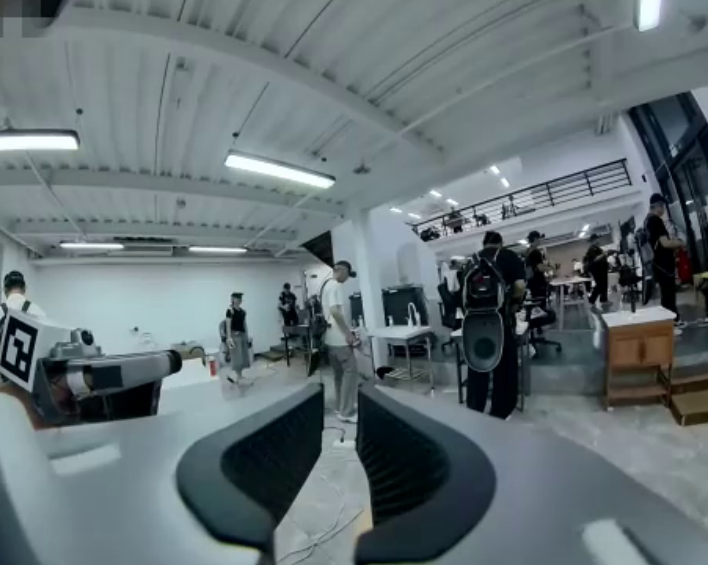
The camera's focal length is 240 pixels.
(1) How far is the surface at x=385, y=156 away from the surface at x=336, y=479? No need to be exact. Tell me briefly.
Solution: About 3.2 m, straight-line.
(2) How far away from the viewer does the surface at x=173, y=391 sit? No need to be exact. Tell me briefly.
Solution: Roughly 2.0 m.
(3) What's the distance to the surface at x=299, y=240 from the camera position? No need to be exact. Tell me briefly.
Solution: Maybe 5.1 m.
